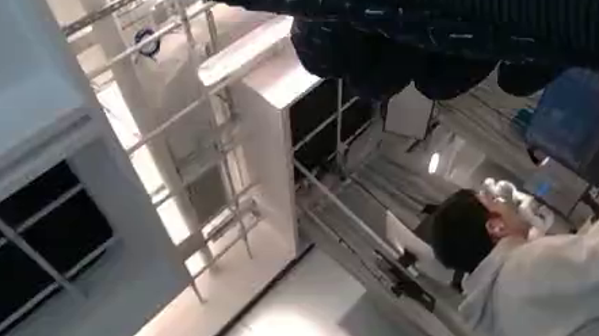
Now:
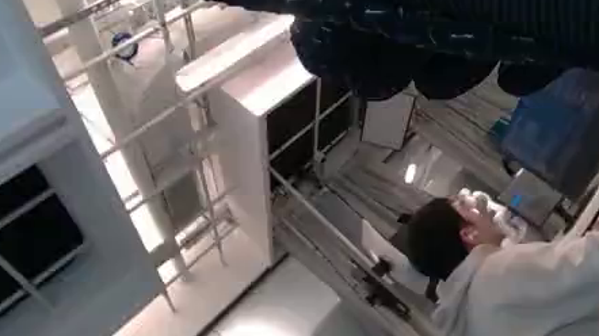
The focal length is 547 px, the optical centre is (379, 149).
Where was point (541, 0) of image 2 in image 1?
on the gripper
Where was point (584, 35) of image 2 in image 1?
on the gripper
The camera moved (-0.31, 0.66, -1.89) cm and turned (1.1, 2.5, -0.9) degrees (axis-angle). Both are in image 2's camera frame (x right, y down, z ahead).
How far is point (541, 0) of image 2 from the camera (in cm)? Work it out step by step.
Match in image 1: it moves with the camera, so can't triangulate
Depth ≈ 6.1 cm
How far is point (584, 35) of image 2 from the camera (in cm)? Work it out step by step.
Match in image 1: it moves with the camera, so can't triangulate
Depth ≈ 6.2 cm
